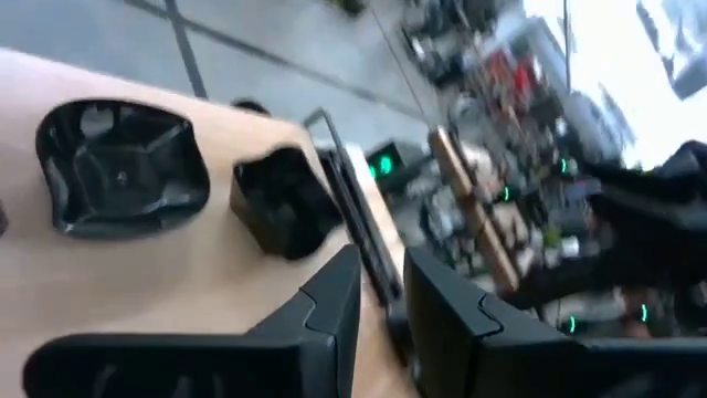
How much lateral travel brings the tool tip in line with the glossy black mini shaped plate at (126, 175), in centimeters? left 14.5
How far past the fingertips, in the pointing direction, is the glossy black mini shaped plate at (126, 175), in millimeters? 104
